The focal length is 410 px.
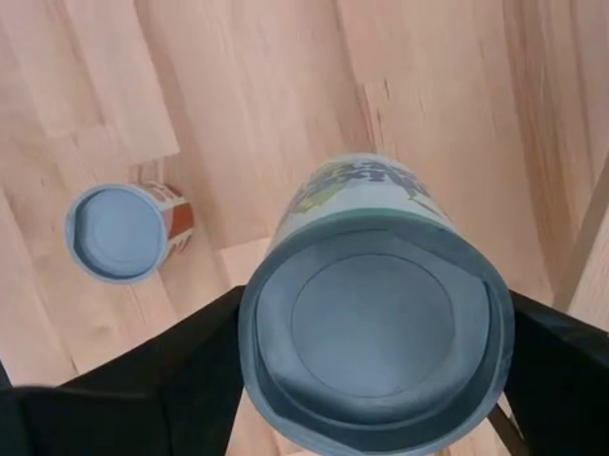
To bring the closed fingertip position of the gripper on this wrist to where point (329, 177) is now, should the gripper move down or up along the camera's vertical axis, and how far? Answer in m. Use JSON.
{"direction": "up", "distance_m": 0.035}

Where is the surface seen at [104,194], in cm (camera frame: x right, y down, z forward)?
(-12.5, -2.1, 26.8)

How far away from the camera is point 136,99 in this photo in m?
0.309

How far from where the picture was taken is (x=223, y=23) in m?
0.297

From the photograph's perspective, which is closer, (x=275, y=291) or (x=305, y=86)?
(x=275, y=291)

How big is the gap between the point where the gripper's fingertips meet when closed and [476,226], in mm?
235

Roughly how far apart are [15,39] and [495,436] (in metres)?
0.486

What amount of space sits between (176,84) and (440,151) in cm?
20.0

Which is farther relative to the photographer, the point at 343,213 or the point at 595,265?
the point at 595,265

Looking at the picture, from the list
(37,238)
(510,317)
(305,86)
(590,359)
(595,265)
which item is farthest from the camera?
(37,238)

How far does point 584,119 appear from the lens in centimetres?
29.4

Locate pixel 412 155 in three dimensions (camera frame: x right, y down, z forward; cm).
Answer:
(8.2, -5.5, 30.5)

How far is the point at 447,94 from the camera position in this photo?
296 millimetres

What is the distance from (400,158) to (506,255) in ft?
0.378

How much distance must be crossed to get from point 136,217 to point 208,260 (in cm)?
7.3

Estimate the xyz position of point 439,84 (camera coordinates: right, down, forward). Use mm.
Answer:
(99, -106, 295)

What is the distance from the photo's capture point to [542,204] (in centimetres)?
30.6

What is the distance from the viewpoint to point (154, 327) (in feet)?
1.110

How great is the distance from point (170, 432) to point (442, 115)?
0.951ft

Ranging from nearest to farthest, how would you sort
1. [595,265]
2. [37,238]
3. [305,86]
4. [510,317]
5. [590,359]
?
[590,359] → [510,317] → [595,265] → [305,86] → [37,238]

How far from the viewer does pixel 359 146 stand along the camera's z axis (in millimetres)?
306

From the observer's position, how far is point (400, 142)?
0.304m

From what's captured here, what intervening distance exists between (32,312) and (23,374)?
0.181ft

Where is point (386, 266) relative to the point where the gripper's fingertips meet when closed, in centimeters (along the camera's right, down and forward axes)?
(0.0, -1.1, -1.5)

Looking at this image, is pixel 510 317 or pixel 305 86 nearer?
pixel 510 317

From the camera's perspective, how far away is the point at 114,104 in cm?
31.0

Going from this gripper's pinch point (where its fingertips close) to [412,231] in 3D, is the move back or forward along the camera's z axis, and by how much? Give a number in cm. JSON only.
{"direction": "back", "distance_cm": 2.4}
